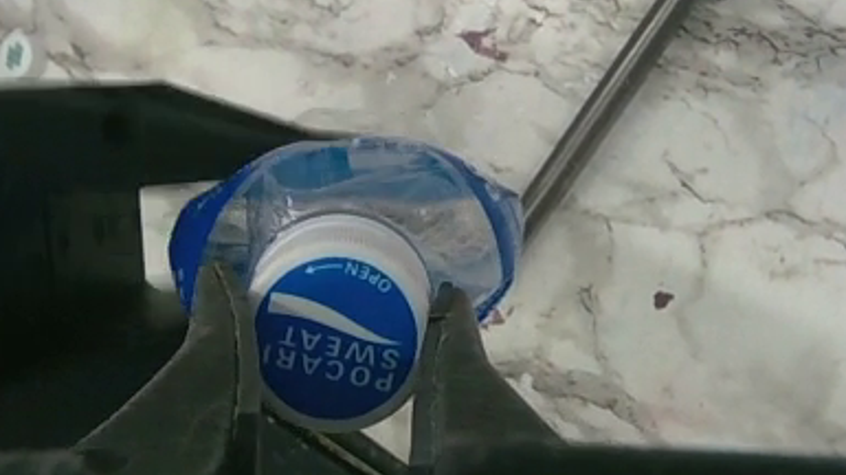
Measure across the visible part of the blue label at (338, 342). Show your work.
Real size ~ 2.4 cm
Edge pixels: (326, 261), (350, 420)
Size in pixels = sqrt((350 - 326)**2 + (420 - 261)**2) = 161 px
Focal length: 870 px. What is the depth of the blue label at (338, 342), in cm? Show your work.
Depth = focal length * real size / size in pixels = 870 * 2.4 / 161 = 13.0 cm
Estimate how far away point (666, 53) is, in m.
0.386
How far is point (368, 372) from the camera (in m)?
0.127
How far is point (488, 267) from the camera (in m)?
0.175
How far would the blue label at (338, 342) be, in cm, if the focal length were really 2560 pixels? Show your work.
Depth = focal length * real size / size in pixels = 2560 * 2.4 / 161 = 38.2 cm
